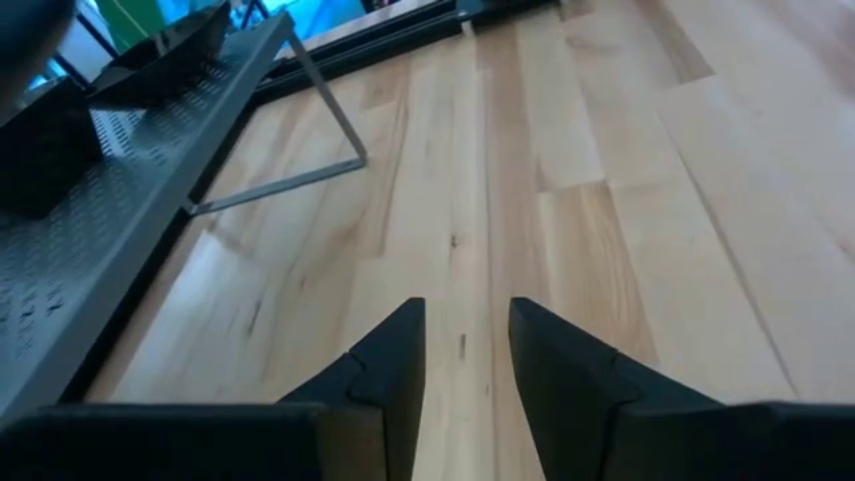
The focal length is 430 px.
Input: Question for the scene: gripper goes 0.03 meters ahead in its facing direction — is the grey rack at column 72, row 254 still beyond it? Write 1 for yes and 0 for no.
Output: 1
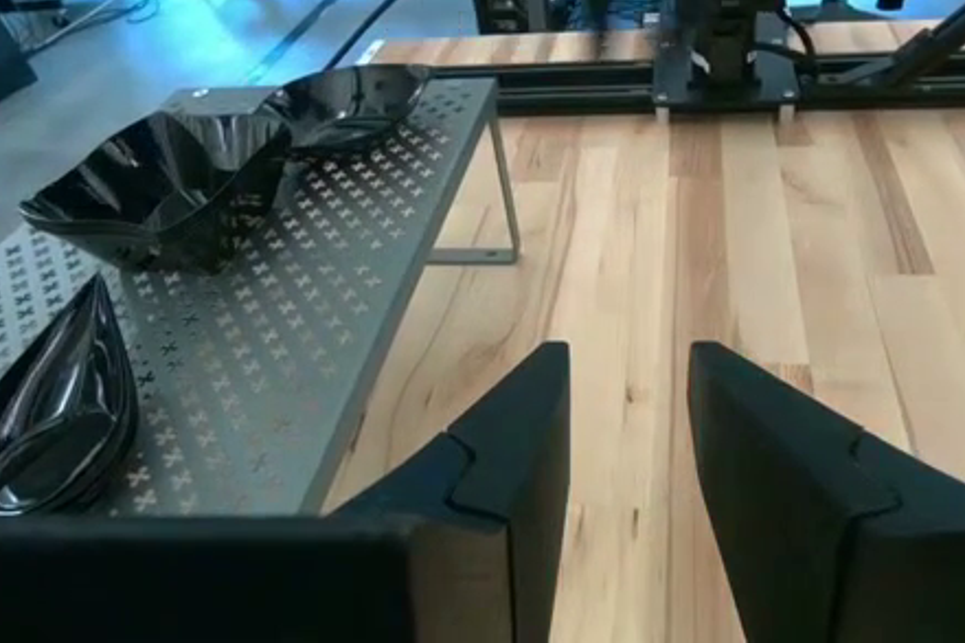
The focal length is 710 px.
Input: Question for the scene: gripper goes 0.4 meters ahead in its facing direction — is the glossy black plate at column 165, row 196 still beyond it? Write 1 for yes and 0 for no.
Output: 0
